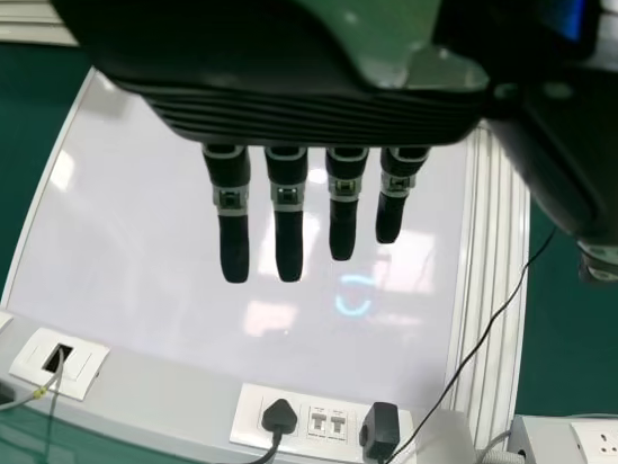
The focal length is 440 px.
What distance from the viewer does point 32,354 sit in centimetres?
46.9

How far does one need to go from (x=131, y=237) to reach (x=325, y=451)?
38.8cm

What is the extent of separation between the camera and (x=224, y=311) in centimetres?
57.4

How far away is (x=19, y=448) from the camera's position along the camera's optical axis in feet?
0.976

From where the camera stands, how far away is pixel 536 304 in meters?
0.629

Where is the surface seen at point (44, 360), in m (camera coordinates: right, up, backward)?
(-0.329, -0.159, -0.468)

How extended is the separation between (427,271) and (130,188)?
45.7 centimetres

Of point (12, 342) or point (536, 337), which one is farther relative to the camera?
point (536, 337)

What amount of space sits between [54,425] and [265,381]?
26.6cm

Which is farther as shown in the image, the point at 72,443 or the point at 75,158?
the point at 75,158

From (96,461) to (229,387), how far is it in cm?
19.8

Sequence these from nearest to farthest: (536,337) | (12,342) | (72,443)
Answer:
(72,443) < (12,342) < (536,337)

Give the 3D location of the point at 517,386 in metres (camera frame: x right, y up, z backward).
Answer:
(0.313, -0.235, -0.586)

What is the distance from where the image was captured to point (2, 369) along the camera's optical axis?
43.7 centimetres

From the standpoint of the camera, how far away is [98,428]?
0.427 metres

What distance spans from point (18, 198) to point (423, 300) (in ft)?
2.100

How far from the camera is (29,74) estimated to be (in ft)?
2.158

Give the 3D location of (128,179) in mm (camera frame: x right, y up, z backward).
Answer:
(-270, 78, -620)

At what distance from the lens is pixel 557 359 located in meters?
0.605

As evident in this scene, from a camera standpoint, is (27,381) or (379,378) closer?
(27,381)

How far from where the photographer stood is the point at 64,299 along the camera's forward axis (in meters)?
0.551

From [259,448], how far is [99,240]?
1.197 ft

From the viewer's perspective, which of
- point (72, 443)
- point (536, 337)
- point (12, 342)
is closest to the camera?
point (72, 443)
